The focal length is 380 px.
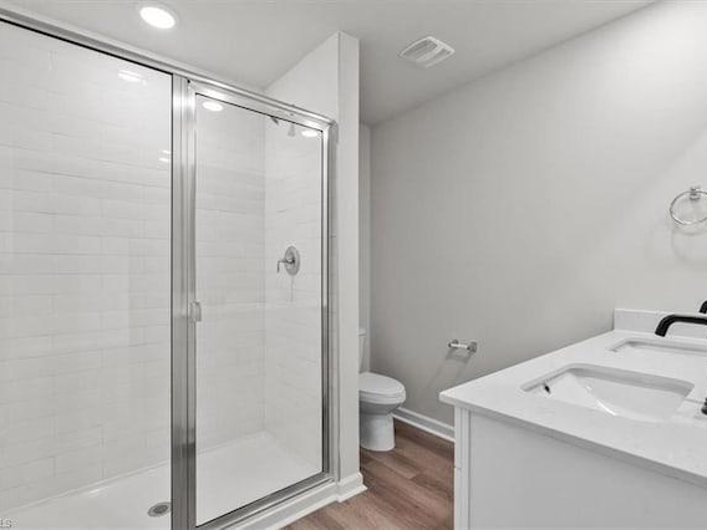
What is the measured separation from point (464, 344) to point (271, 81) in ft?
7.00

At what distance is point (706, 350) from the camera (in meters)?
1.39

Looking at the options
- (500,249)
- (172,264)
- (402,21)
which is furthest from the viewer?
(500,249)

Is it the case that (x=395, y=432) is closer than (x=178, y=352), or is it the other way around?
(x=178, y=352)

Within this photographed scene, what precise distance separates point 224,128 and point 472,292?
1716 millimetres

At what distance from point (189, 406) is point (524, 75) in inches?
95.7

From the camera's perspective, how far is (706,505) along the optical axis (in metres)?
0.60

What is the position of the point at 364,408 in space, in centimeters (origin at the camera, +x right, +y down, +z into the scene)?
(7, 91, 237)

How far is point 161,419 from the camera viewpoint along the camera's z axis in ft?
6.60

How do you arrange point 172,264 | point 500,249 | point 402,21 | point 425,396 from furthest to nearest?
1. point 425,396
2. point 500,249
3. point 402,21
4. point 172,264

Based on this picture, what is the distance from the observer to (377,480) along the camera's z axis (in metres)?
2.04

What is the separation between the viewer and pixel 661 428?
0.74 m

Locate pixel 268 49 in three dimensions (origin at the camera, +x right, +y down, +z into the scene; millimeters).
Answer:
(-478, -1211, 2113)

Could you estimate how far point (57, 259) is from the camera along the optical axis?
1821mm

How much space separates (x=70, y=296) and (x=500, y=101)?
258cm

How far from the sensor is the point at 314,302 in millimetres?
1961

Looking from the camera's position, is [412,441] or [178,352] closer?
[178,352]

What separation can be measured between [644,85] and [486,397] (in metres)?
1.74

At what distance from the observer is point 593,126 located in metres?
1.88

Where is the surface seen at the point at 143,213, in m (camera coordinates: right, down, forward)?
(-1.14, -0.28, 2.06)

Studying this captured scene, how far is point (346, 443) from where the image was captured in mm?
1960

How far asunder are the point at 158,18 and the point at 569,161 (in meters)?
2.20

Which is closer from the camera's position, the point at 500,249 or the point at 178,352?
the point at 178,352
